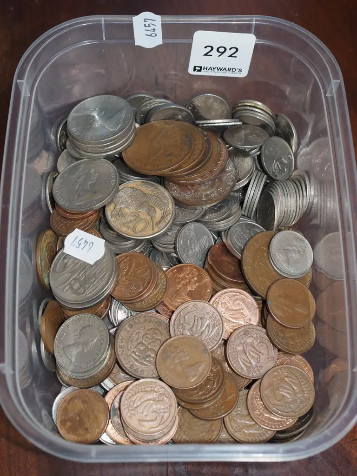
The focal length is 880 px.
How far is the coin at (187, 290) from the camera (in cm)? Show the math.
Endpoints: (166, 287), (212, 287)
Physical size ≈ 1.8 cm
Size in the image = 212 − 166 = 46 px
Depth = focal length × physical size / size in the image = 880 × 1.8 / 46 = 34.4 cm
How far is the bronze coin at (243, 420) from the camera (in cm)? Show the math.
Endpoints: (240, 392), (271, 438)
Physical size ≈ 2.1 cm
Size in the image = √((271 − 240)² + (438 − 392)²) = 55 px
Depth = focal length × physical size / size in the image = 880 × 2.1 / 55 = 33.6 cm
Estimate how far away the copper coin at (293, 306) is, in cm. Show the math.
Endpoints: (290, 279), (290, 328)
Physical size ≈ 2.0 cm
Size in the image = 328 − 279 = 49 px
Depth = focal length × physical size / size in the image = 880 × 2.0 / 49 = 35.9 cm
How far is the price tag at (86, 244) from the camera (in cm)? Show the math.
Endpoints: (65, 237), (104, 254)
Physical size ≈ 1.7 cm
Size in the image = √((104 − 65)² + (254 − 237)²) = 43 px
Depth = focal length × physical size / size in the image = 880 × 1.7 / 43 = 34.8 cm
